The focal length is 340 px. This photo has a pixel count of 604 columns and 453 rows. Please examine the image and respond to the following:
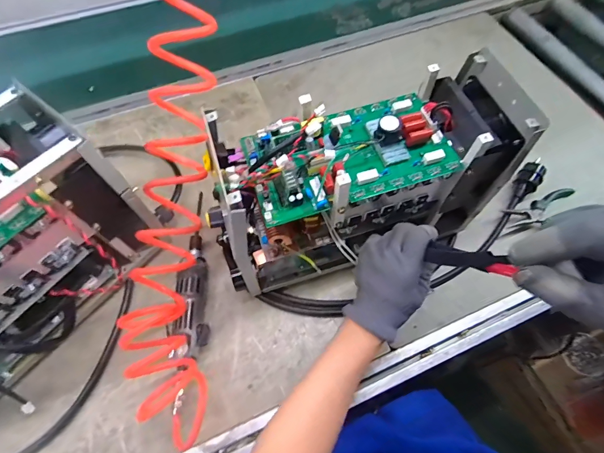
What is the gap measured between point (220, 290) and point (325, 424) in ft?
0.827

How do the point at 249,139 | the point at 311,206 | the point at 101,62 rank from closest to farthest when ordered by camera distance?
the point at 311,206 → the point at 249,139 → the point at 101,62

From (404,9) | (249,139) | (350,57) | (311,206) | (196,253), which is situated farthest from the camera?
(404,9)

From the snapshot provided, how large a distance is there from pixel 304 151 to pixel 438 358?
1.092 feet

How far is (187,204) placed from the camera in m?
0.558

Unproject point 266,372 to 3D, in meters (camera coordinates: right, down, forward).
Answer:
(-0.048, 0.198, 0.466)

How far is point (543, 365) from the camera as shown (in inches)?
30.71

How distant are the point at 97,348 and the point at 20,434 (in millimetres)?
125

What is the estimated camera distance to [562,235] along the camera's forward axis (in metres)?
0.207

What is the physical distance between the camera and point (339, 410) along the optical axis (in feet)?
1.161

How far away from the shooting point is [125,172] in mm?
639

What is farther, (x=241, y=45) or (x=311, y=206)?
(x=241, y=45)

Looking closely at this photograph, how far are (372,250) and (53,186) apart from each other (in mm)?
346

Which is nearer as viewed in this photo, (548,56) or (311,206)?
(311,206)

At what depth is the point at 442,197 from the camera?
1.472 ft

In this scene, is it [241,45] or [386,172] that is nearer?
[386,172]

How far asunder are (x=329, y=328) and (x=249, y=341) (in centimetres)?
11.4

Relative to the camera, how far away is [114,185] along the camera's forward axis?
0.402 metres

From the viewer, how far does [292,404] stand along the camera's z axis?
35.3cm

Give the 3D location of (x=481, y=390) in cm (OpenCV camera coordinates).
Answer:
(58.6, 53.5, 110.1)

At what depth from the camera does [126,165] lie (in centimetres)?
64.2

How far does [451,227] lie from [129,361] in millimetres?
516

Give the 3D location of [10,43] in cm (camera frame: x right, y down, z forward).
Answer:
(-68.3, -42.8, 82.3)
